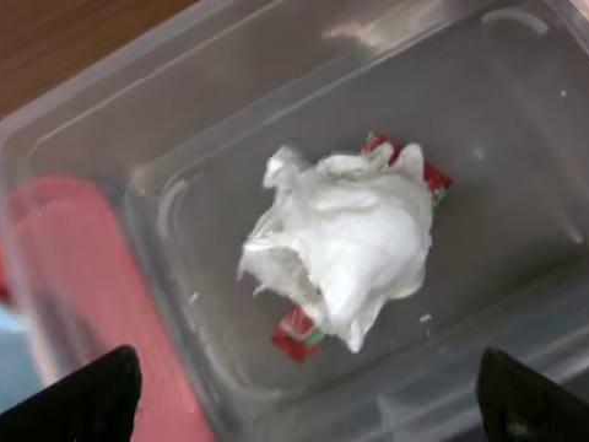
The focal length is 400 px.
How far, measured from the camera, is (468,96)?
0.790ft

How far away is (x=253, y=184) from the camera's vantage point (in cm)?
25.8

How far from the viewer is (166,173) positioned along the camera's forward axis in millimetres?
263

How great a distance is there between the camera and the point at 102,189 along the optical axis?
0.793ft

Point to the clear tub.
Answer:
[534, 111]

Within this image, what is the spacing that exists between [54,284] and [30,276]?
0.010m

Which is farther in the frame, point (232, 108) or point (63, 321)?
point (232, 108)

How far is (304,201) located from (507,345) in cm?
13.0

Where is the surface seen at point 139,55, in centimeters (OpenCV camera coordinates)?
(-6.5, -6.9, 16.7)

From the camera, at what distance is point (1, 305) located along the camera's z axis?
9.78 inches

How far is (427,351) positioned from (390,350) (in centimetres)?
2.0

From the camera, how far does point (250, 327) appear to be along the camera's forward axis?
0.237 metres

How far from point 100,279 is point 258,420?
117 mm

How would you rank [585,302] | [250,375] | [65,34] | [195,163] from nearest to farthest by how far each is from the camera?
[585,302] → [250,375] → [195,163] → [65,34]

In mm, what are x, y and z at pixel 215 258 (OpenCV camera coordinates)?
(-49, 23, 251)

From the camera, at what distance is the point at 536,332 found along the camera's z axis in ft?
0.655

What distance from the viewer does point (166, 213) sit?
0.262 meters

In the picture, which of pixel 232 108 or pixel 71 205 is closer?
pixel 71 205

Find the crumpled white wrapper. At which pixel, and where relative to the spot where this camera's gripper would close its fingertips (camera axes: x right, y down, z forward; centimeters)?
[341, 240], offset (1.9, -2.6, 8.7)
